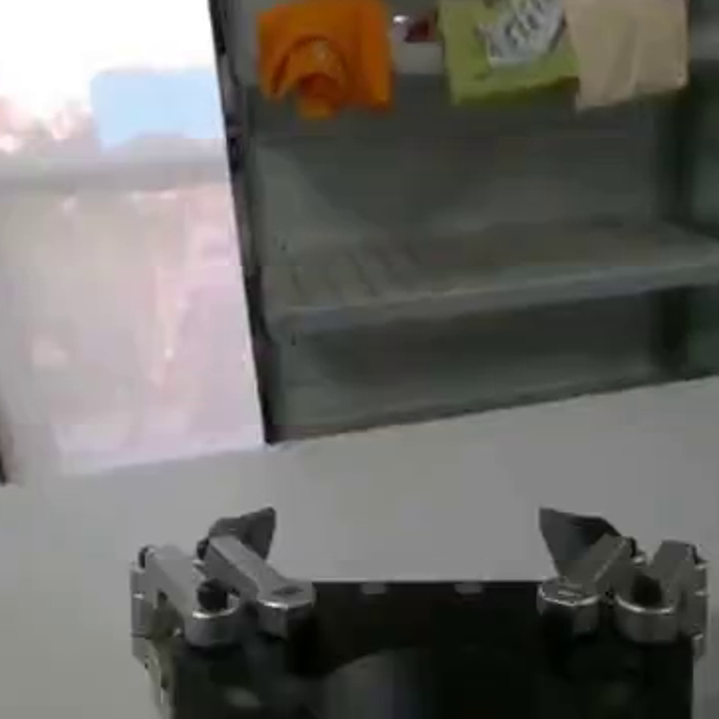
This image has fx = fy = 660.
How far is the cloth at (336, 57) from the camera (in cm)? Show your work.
Real span ≈ 17.7 cm
Edges: (261, 57), (390, 57)
Apparent span = 390 - 261 = 129 px
Distance from the camera = focal length * real span / apparent span = 660 * 17.7 / 129 = 90.6 cm
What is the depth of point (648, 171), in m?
1.434
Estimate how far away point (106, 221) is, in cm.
148.0
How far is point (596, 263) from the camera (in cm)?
115.4
